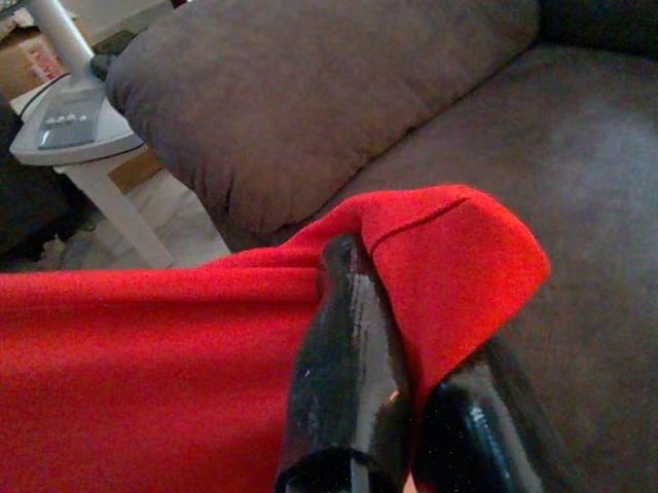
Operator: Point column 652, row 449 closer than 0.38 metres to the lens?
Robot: Yes.
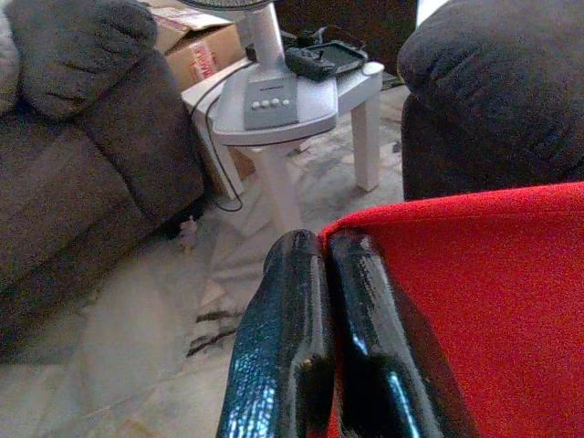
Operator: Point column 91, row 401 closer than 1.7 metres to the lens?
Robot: Yes.
